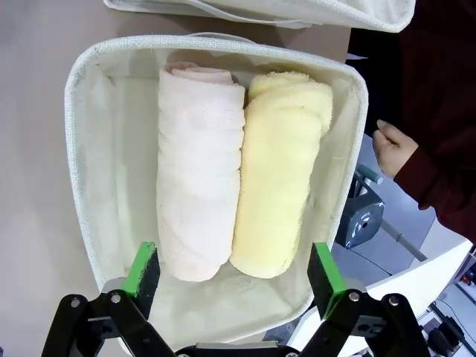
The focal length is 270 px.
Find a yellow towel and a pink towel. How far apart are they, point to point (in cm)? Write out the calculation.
Yellow towel: at (279, 179), depth ≈ 23.6 cm
Pink towel: at (197, 179), depth ≈ 21.7 cm
Offset across the image ≈ 6.9 cm
Depth offset = 23.6 - 21.7 = 1.9 cm
Distance = √(offset across the image² + depth offset²) = √(6.9² + 1.9²) = 7.2 cm
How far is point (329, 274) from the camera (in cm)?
11.0
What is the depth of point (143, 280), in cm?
10.8
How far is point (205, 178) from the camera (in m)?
0.217
